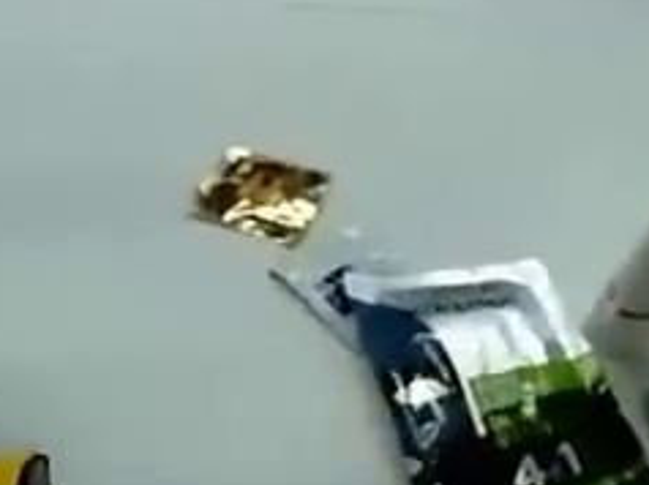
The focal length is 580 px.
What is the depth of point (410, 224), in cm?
32.7
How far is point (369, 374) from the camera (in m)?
0.248
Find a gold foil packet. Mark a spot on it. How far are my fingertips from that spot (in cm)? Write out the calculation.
Where the fingertips would meet: pixel (374, 420), depth ≈ 12.4 cm
Gold foil packet: pixel (260, 197), depth ≈ 31.3 cm
Ahead = object depth - fingertip depth = 31.3 - 12.4 = 18.9 cm
Right of the fingertips ≈ -6.7 cm
Down from the fingertips ≈ -5.1 cm
Total distance = √(ahead² + right² + down²) = √(18.9² + (-6.7)² + (-5.1)²) = 20.7 cm
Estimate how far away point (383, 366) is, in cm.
24.7
